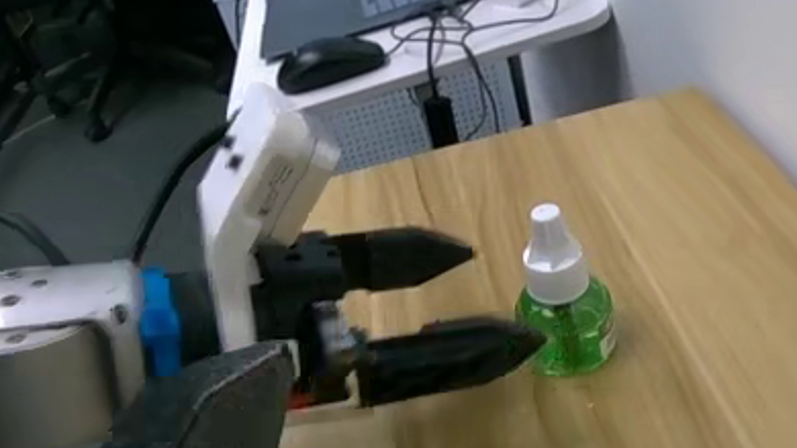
(1) To get the green liquid bottle @ (567, 303) out of the picture by the shortest sideways route, do I slide it left or right? Answer in JSON.
Solution: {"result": "right"}
(2) If this image were projected onto a see-through screen, is the green liquid bottle @ (567, 303) on the left or right for viewers on the projector's side? Answer in JSON.
Solution: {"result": "right"}
